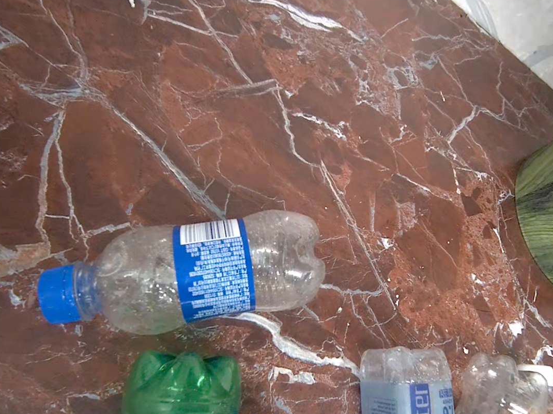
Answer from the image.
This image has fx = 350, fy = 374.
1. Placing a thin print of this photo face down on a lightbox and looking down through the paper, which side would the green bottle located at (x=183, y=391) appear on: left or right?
right
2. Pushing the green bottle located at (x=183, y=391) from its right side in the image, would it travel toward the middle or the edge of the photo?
the edge
